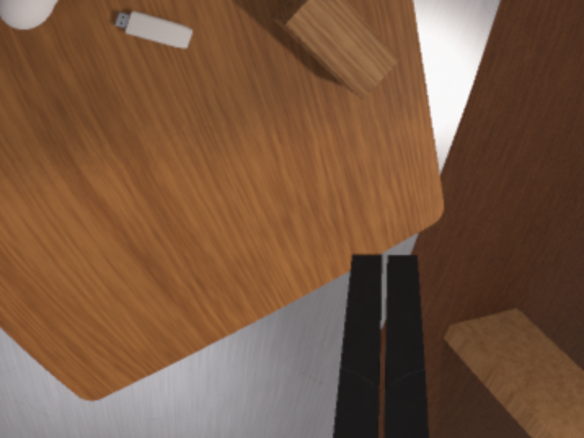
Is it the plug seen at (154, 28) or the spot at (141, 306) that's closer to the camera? The plug seen at (154, 28)
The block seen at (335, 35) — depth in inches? 9.8 in
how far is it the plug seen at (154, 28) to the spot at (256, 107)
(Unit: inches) 3.3 in
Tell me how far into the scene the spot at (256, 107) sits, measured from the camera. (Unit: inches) 11.3 in
